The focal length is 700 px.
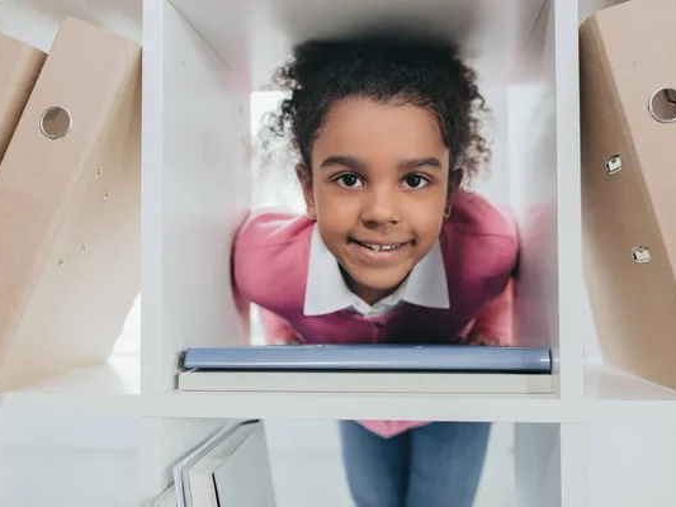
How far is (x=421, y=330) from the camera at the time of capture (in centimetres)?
106

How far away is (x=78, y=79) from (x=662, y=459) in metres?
1.03

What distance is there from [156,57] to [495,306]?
0.60m

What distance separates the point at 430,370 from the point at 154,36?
0.46 meters

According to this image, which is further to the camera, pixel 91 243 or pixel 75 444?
pixel 75 444

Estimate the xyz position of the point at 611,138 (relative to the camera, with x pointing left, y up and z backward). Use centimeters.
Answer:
(-27, 11, -67)

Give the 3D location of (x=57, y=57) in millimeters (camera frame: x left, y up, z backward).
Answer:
(289, 202, -723)

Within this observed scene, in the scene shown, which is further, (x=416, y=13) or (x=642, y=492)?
(x=642, y=492)

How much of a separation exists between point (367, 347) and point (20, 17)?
2.01 feet

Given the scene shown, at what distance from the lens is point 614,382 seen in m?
0.79

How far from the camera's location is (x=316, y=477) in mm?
1182

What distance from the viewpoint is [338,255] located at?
3.10 ft

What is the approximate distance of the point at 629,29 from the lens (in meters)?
0.64

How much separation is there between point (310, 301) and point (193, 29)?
0.42 metres

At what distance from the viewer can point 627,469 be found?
44.3 inches

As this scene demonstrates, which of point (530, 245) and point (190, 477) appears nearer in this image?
point (190, 477)

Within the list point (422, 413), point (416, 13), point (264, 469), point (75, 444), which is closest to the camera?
point (422, 413)

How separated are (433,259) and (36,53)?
0.59 metres

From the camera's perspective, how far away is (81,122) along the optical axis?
2.33 feet

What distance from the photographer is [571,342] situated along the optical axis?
0.66 meters

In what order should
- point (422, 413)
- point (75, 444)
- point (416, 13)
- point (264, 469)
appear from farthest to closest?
point (75, 444), point (264, 469), point (416, 13), point (422, 413)

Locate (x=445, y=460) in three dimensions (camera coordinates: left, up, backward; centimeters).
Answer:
(-17, -33, -111)

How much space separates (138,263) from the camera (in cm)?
103
